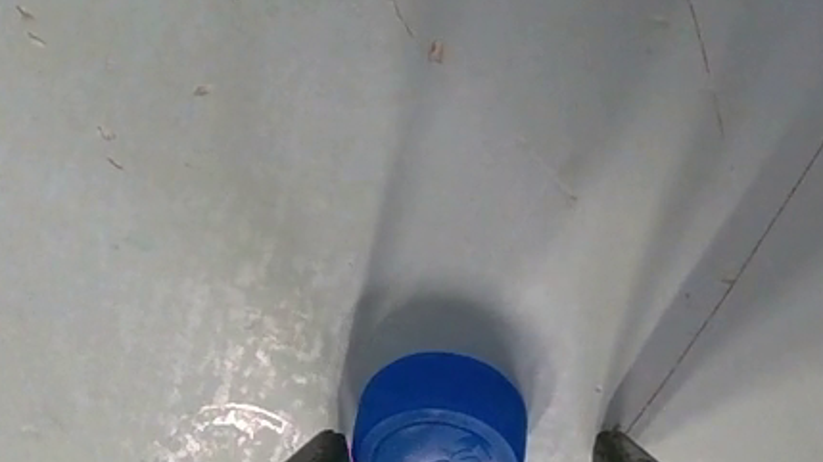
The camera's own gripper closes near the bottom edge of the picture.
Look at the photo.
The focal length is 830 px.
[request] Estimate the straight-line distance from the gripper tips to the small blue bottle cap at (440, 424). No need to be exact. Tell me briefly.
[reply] I estimate 0.02 m.
